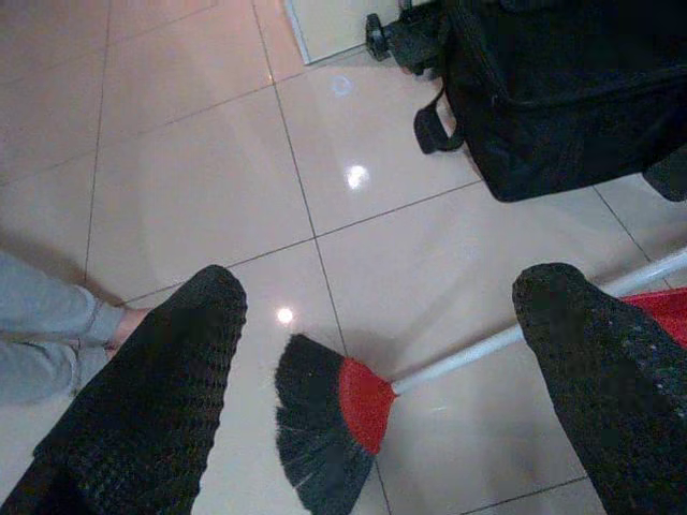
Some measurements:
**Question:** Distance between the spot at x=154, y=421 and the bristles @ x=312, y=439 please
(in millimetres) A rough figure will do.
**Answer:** 703

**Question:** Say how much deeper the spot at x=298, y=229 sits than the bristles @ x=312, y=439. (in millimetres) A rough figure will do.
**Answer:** 233

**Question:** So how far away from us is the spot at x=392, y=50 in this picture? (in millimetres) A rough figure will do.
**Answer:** 1108

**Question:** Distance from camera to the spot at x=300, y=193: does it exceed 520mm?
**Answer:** yes

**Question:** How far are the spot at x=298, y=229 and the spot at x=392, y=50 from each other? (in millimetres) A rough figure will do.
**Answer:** 533

